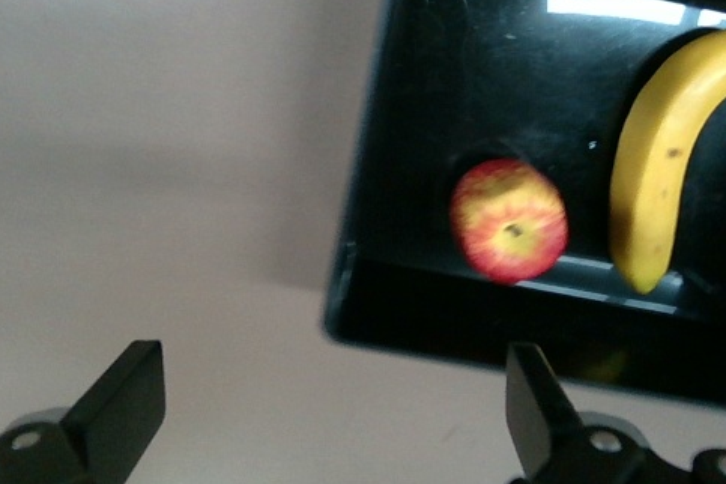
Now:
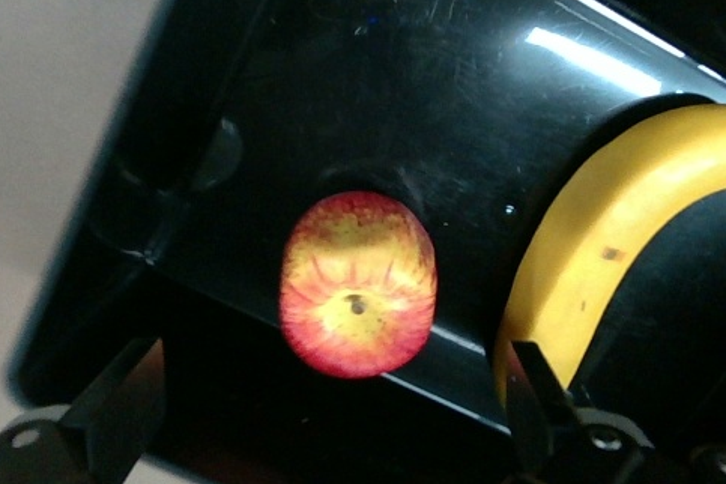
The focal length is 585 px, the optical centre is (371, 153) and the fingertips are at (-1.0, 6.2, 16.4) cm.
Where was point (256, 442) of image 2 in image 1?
[475, 336]
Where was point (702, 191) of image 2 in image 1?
[725, 93]
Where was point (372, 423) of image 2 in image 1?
[539, 314]
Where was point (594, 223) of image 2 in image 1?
[655, 136]
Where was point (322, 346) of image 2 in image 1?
[500, 263]
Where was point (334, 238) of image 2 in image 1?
[487, 192]
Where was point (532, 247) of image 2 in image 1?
[616, 165]
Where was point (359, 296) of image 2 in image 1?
[514, 225]
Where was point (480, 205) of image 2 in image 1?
[571, 147]
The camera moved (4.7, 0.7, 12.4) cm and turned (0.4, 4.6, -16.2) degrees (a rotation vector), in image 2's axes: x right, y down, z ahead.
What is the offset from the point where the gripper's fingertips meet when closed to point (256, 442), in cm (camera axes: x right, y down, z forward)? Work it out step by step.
In image 1: (475, 336)
Lens distortion: small
Corrected for the turn = (475, 336) rotated by (-0.4, -4.6, 16.2) degrees = (373, 354)
Disparity in x = 373 - 256 = 117 px
Pixels from centre = 373 - 371 = 2 px
Depth = (focal length * move right - pixels from centre * move ahead) / disparity = (585 * 4.7 - 2 * 12.4) / 117 = (2749.5 - 24.8) / 117 = 2724.7 / 117 = 23.3 cm
Right of the camera = (x - centre x) * depth / focal length = (256 - 371) * 23.3 / 585 = -4.6 cm
Down from the camera = (y - centre y) * depth / focal length = (442 - 153) * 23.3 / 585 = 11.5 cm
From the fingertips = (right, down, depth) - fingertips = (-4.6, 11.5, 23.3) - (-1.0, 6.2, 16.4) = (-3.6, 5.3, 6.9) cm
If I closed now, would that point be between the fingertips? no
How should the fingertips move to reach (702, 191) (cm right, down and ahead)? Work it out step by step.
In image 1: (725, 93)
Lens distortion: small
Corrected for the turn = (725, 93) rotated by (-0.4, -4.6, 16.2) degrees = (666, 190)
Disparity in x = 666 - 702 = -36 px
Pixels from centre = 666 - 371 = 295 px
Depth = (focal length * move right - pixels from centre * move ahead) / disparity = (585 * 4.7 - 295 * 12.4) / (-36) = (2749.5 - 3658) / (-36) = -908.5 / (-36) = 25.2 cm
Right of the camera: about 14.4 cm
Down from the camera: about 1.7 cm
From the fingertips = (right, down, depth) - fingertips = (14.4, 1.7, 25.2) - (-1.0, 6.2, 16.4) = (15.4, -4.5, 8.8) cm
If I closed now, would that point be between the fingertips? no
